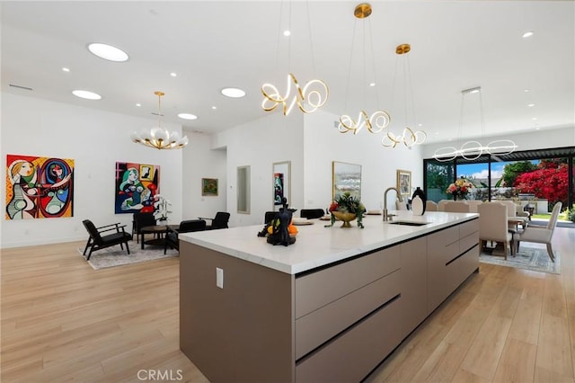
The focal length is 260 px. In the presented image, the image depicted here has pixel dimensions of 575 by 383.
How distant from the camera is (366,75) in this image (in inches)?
186

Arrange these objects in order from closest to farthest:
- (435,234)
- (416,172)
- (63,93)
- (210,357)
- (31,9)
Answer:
(210,357)
(435,234)
(31,9)
(63,93)
(416,172)

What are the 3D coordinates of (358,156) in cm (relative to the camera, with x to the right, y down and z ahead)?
(217, -106, 793)

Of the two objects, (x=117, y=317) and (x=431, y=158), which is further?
(x=431, y=158)

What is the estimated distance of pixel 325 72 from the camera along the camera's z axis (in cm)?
460

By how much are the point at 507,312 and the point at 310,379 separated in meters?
2.66

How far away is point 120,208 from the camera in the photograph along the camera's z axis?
7133 millimetres

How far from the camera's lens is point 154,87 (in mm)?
5297

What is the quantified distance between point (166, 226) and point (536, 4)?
708 cm

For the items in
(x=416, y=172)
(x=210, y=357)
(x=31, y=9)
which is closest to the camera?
(x=210, y=357)

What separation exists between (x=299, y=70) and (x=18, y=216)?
6959 mm

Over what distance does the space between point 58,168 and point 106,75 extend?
3.13m

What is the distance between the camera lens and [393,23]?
10.6 ft

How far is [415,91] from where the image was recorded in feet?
18.1

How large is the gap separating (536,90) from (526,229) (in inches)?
117

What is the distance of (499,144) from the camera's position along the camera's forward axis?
984 cm

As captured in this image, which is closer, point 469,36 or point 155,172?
point 469,36

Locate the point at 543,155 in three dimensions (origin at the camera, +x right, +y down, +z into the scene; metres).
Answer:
(9.34, -1.33, 9.42)

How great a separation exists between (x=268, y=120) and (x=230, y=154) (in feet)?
6.98

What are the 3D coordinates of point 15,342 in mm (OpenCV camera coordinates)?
(-2310, 1287, 2191)

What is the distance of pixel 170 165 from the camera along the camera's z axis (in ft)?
26.5

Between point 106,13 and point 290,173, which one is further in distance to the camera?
point 290,173

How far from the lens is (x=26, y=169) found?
5.90 meters
